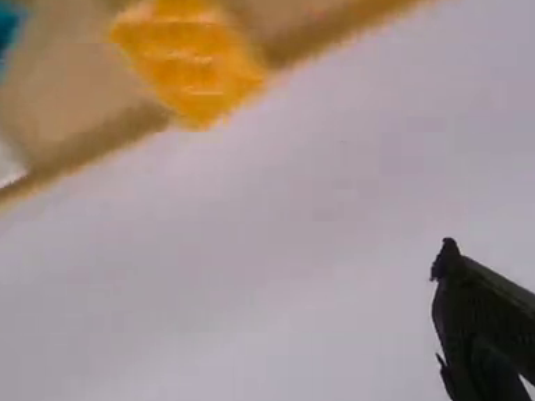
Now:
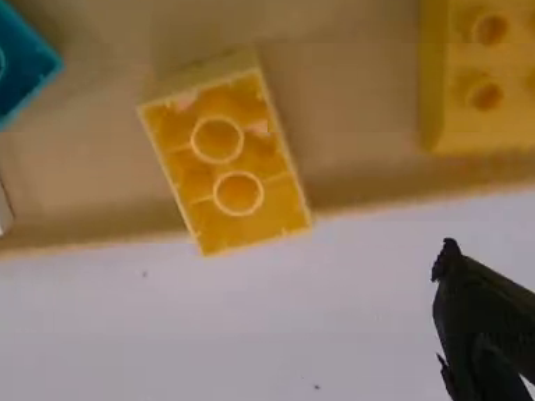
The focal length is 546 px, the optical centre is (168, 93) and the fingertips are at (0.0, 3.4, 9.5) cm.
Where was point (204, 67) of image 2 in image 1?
out of view
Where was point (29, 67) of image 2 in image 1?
[1, 28]
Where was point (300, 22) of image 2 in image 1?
out of view
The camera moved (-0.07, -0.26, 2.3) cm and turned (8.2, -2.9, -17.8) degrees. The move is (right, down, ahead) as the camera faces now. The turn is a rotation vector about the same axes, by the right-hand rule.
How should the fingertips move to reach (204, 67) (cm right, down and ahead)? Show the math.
Same point in image 1: out of view, so can't triangulate
Depth by eye ≈ 14.8 cm
Right of the camera = (x - centre x) * depth / focal length = (204 - 168) * 14.8 / 546 = 1.0 cm
Down from the camera = (y - centre y) * depth / focal length = (67 - 93) * 14.8 / 546 = -0.7 cm
Offset = (right, down, depth) - fingertips = (1.0, -0.7, 14.8) - (0.0, 3.4, 9.5) = (1.0, -4.1, 5.3) cm
Would the fingertips close on that exact spot? no
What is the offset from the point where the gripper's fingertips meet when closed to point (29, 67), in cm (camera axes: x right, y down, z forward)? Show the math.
Same point in image 1: (1, 28)
Lens distortion: small, but the parallax is too slight for a reliable depth
Depth by eye ≈ 14.7 cm
Right of the camera = (x - centre x) * depth / focal length = (29 - 168) * 14.7 / 546 = -3.7 cm
Down from the camera = (y - centre y) * depth / focal length = (67 - 93) * 14.7 / 546 = -0.7 cm
Offset = (right, down, depth) - fingertips = (-3.7, -0.7, 14.7) - (0.0, 3.4, 9.5) = (-3.7, -4.1, 5.2) cm
Would the fingertips close on that exact spot? no
